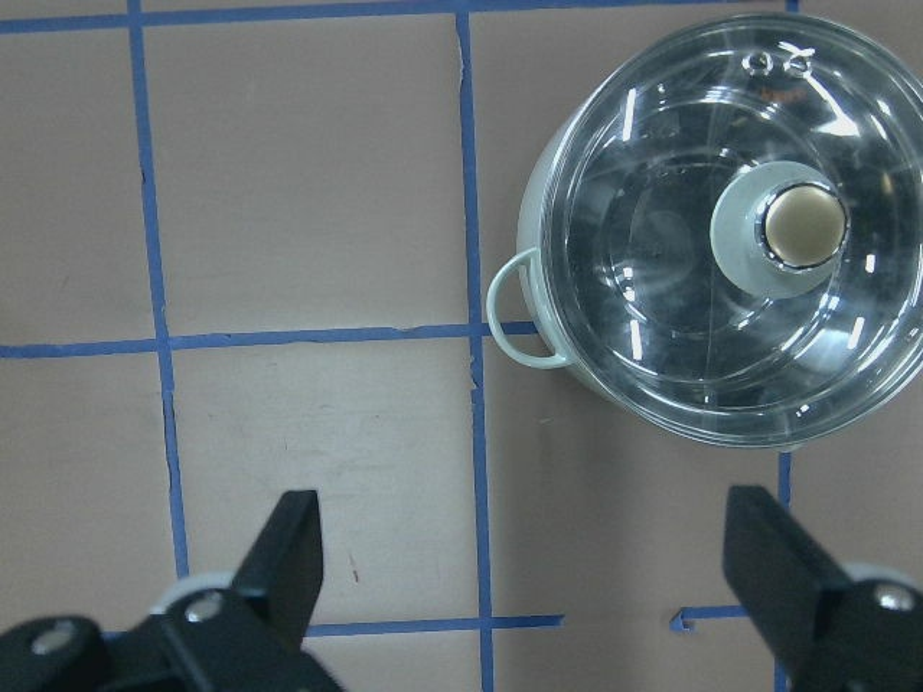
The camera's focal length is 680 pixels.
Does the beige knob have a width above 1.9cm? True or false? true
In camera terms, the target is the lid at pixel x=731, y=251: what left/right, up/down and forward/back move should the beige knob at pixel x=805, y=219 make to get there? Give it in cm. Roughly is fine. left: 3, then down: 1, then forward: 2
